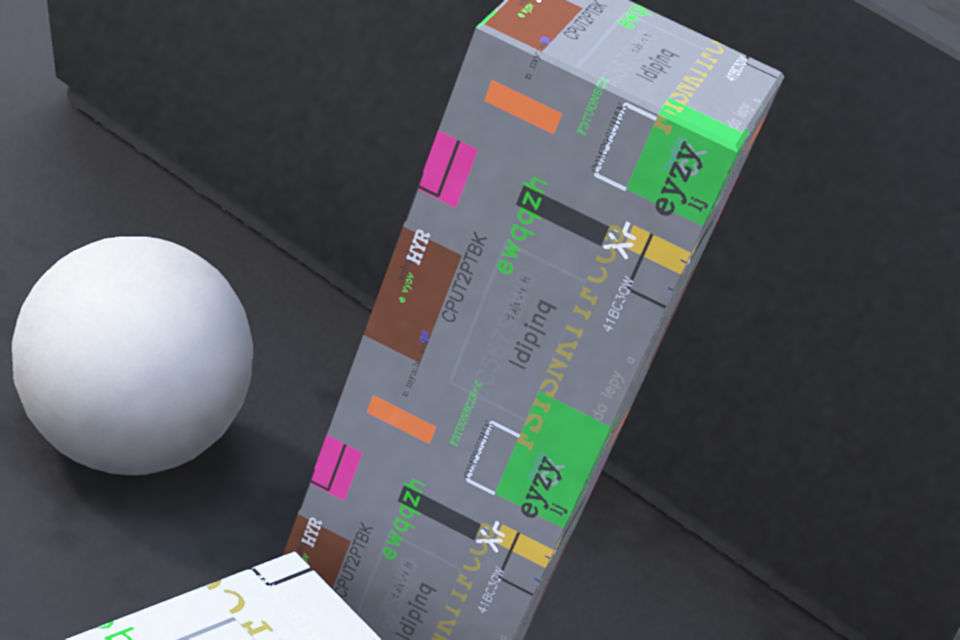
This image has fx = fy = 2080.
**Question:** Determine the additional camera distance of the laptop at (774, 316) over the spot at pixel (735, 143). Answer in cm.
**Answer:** Looks like 14.5 centimetres.

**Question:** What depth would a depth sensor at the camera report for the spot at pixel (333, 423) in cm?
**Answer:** 38.4 centimetres.

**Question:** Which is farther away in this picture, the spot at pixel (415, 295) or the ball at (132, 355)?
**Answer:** The ball at (132, 355) lies farther out.

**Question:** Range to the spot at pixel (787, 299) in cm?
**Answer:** Looks like 47.2 centimetres.

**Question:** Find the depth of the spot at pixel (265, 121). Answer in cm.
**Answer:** Maybe 56.8 centimetres.

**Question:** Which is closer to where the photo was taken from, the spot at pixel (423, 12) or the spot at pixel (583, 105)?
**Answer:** It looks like the spot at pixel (583, 105) is nearer.

